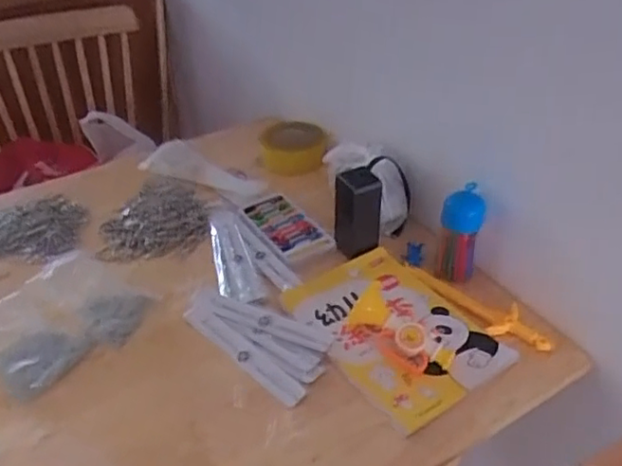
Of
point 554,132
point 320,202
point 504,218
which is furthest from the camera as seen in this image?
point 320,202

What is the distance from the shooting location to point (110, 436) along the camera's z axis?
68.1cm

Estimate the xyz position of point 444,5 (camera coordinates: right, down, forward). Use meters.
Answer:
(0.151, -0.259, 0.714)

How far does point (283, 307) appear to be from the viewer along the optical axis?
2.650ft

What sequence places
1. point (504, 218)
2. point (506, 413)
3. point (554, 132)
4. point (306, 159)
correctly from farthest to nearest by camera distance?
1. point (306, 159)
2. point (504, 218)
3. point (506, 413)
4. point (554, 132)

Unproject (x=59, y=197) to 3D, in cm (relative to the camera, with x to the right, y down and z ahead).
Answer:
(-42.2, -6.0, 105.5)

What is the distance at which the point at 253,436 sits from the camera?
690mm

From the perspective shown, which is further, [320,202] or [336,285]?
[320,202]

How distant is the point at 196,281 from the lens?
87.7 centimetres

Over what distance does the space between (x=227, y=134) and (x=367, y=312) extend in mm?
600

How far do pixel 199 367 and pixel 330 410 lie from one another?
170mm

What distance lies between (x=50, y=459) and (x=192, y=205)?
1.508ft

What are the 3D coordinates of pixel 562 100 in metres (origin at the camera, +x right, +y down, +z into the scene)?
(0.228, -0.120, 0.570)

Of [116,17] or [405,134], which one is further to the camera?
[116,17]

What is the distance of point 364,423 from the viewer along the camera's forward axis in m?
0.692

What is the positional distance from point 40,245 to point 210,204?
0.866 feet

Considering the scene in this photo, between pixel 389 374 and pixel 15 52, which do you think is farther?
pixel 15 52

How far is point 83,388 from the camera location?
2.413ft

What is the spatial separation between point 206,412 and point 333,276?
0.818ft

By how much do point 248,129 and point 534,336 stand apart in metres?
0.691

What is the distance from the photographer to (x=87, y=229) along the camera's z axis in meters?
1.003

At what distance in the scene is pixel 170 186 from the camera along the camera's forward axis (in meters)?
1.051

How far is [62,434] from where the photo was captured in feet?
2.252
